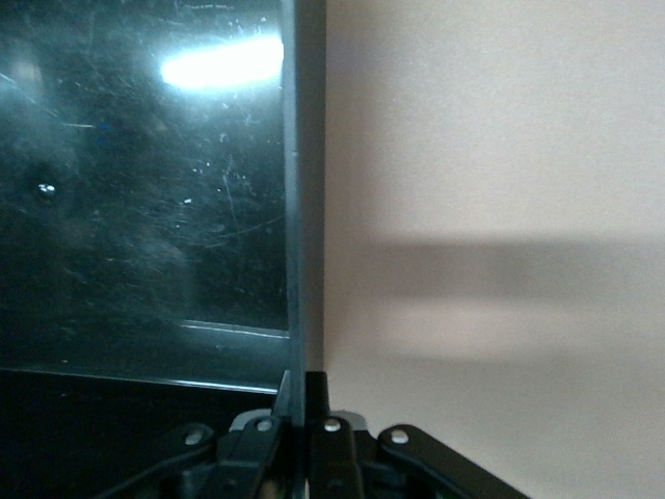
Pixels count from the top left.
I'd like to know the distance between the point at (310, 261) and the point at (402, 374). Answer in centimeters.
It's about 10.4 centimeters.
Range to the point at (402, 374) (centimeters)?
21.2 centimeters or so.
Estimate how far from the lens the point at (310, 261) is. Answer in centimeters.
It's about 14.1 centimeters away.
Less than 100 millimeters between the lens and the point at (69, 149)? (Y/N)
N.
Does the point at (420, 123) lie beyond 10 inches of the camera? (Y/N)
N.
